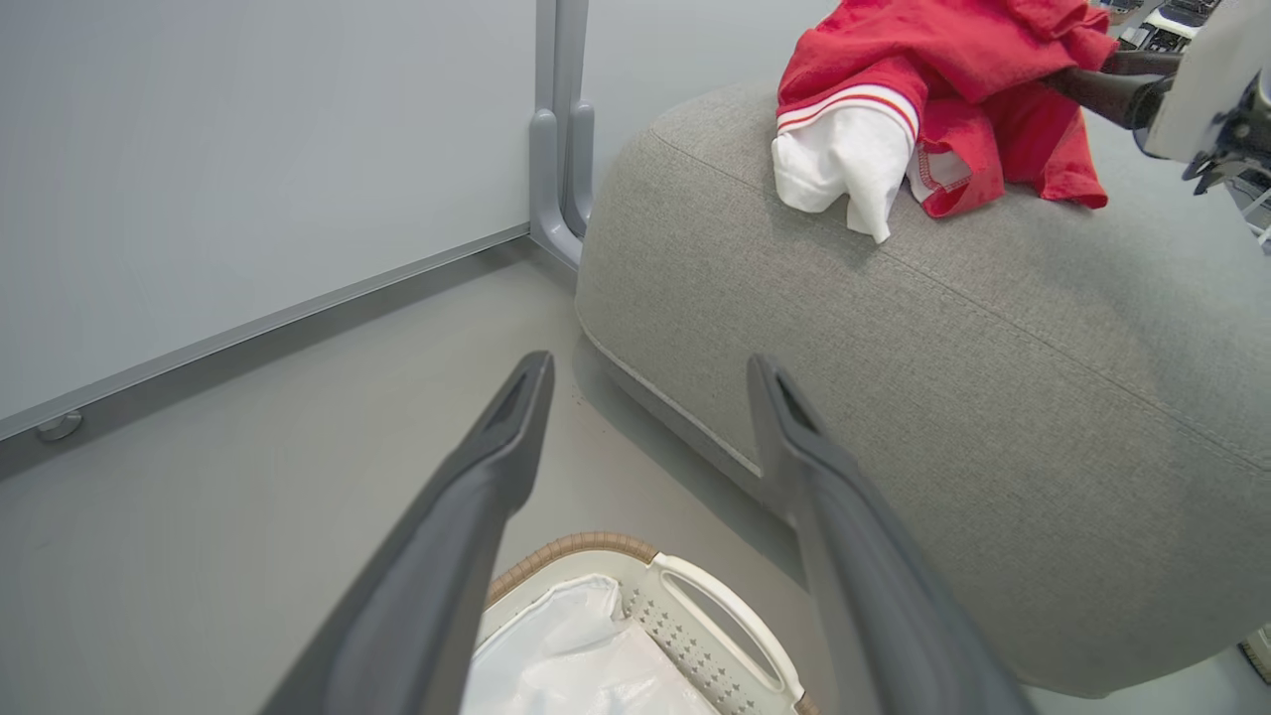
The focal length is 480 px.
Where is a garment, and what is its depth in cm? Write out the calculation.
Position in the image: (916, 72)
Edges: (777, 121), (1082, 121)
Size in the image = 1082 - 777 = 305 px
Real size ≈ 20.9 cm
Distance from the camera = focal length · real size / size in the image = 480 · 20.9 / 305 = 32.9 cm
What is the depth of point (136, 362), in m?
0.468
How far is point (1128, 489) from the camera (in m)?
0.268
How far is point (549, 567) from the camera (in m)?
0.355
